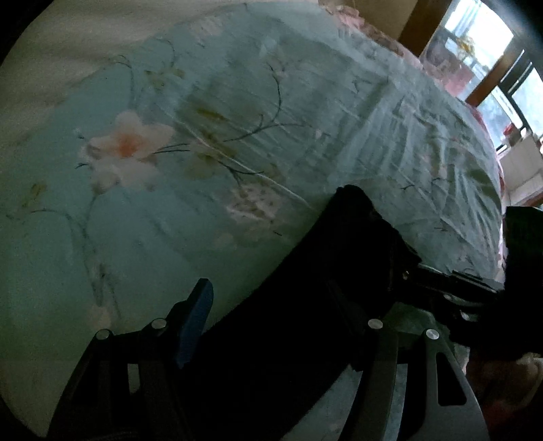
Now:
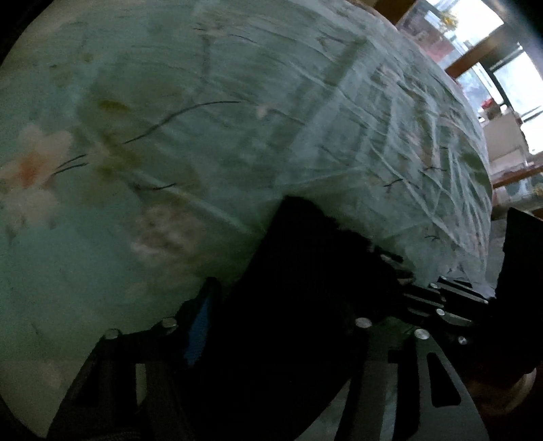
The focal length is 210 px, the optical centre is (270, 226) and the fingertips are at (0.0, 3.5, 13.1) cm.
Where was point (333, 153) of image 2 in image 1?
[365, 164]
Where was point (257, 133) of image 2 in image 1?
[316, 147]
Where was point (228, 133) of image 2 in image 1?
[297, 145]
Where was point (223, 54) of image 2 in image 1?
[290, 91]
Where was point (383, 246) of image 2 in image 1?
[400, 230]
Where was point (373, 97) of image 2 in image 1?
[393, 126]
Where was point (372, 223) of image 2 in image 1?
[392, 212]
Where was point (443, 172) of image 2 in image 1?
[449, 182]
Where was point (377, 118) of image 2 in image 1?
[396, 142]
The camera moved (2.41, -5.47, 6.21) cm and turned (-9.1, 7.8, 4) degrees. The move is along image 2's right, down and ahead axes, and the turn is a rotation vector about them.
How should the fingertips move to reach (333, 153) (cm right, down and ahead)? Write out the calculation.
Match in image 1: (365, 164)
Lens distortion: too large to triangulate
Depth by eye ≈ 15.2 cm
Right of the camera ≈ 4.9 cm
Down from the camera ≈ -5.7 cm
From the fingertips = (right, down, depth) − fingertips = (4.9, -5.7, 15.2) − (0.0, 3.5, 13.1) = (4.9, -9.2, 2.1) cm
Between the fingers? no
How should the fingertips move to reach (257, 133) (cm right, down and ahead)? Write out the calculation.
Match in image 1: (316, 147)
Lens distortion: small
Corrected for the turn = (316, 147) rotated by (9.1, -7.8, -4) degrees = (282, 106)
Disparity in y = 106 − 133 = -27 px
Pixels from centre = 106 − 226 = -120 px
Depth = (focal length × move down − pixels from centre × move ahead) / disparity = (210 × (-5.47) − (-120) × 6.21) / (-27) = (-1148.7 − (-745.2)) / (-27) = -403.5 / (-27) = 14.9 cm
Right of the camera ≈ -1.0 cm
Down from the camera ≈ -7.1 cm
From the fingertips = (right, down, depth) − fingertips = (-1.0, -7.1, 14.9) − (0.0, 3.5, 13.1) = (-1.0, -10.6, 1.8) cm
Between the fingers? no
